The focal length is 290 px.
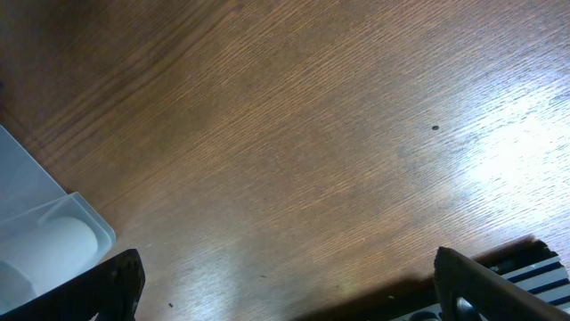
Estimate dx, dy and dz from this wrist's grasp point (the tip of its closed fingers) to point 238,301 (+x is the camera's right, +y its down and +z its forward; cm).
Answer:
(-5.2, 13.2, 24.4)

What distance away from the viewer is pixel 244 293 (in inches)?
13.11

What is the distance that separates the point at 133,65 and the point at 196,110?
0.231 feet

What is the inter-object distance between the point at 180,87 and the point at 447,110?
9.21 inches

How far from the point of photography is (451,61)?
0.23m

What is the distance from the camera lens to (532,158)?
24.1 centimetres

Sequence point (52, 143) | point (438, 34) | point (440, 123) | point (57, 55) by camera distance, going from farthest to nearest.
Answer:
1. point (52, 143)
2. point (57, 55)
3. point (440, 123)
4. point (438, 34)

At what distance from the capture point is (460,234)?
272 mm

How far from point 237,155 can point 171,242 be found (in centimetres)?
13.4

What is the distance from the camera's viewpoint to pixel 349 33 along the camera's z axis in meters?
0.23

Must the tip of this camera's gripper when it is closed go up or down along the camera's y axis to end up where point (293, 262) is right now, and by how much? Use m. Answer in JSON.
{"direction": "down", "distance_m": 0.075}

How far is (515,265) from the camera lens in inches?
10.41

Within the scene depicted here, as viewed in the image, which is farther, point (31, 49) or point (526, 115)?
point (31, 49)

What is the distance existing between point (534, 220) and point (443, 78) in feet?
0.52

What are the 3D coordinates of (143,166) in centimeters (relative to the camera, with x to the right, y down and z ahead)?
(-14.3, 0.7, 29.8)

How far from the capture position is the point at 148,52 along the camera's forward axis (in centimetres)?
25.9

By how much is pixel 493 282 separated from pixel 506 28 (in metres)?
0.23

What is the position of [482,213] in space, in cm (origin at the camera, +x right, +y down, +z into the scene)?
(18.3, 4.9, 26.3)

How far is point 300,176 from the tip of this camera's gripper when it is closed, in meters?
0.18

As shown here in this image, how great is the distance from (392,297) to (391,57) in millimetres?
242

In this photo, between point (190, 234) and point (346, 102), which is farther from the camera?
point (190, 234)

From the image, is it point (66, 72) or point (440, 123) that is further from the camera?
point (66, 72)

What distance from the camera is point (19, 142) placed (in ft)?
1.02

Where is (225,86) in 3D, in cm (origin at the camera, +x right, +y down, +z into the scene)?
(-5.1, -6.6, 25.9)

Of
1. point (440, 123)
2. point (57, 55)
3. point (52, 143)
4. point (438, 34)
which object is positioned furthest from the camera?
point (52, 143)

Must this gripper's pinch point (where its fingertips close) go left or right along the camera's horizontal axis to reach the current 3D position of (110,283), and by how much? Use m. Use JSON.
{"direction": "left", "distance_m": 0.048}

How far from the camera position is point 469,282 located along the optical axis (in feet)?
0.24
